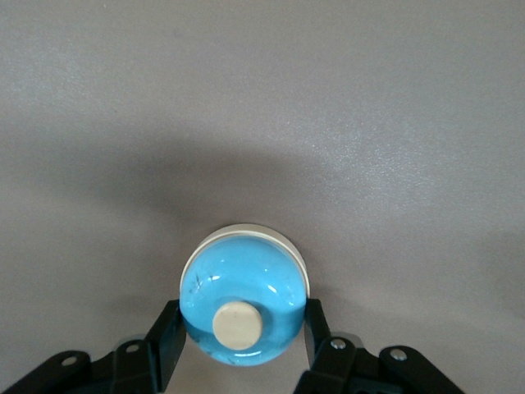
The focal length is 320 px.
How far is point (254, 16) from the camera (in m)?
0.150
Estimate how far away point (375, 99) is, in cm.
15.3
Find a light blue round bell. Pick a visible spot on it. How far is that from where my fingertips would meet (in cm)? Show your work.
Where the fingertips would meet: at (243, 313), depth: about 16.4 cm
Light blue round bell: at (244, 289), depth: about 12.8 cm
Forward = object depth - fingertip depth = 12.8 - 16.4 = -3.6 cm
Right of the fingertips: about 0.3 cm
Down from the fingertips: about -2.3 cm
Total distance = sqrt(forward^2 + right^2 + down^2) = sqrt((-3.6)^2 + 0.3^2 + (-2.3)^2) = 4.3 cm
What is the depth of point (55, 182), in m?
0.162
